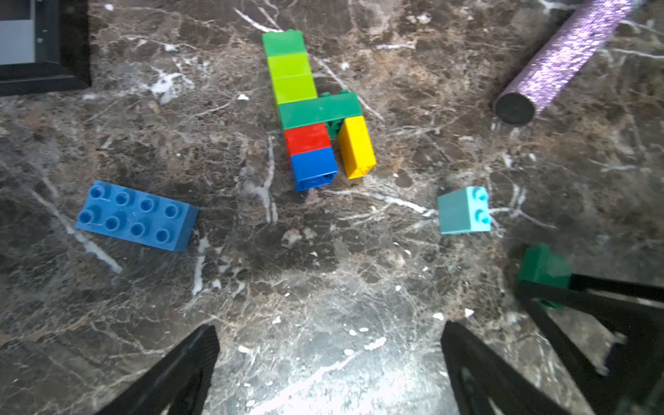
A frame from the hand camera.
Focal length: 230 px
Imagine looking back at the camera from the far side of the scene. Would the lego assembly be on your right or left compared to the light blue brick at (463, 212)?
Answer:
right
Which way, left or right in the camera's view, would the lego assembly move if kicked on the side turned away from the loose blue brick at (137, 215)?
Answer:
left
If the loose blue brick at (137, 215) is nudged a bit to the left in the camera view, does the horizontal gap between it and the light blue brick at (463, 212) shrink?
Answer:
no
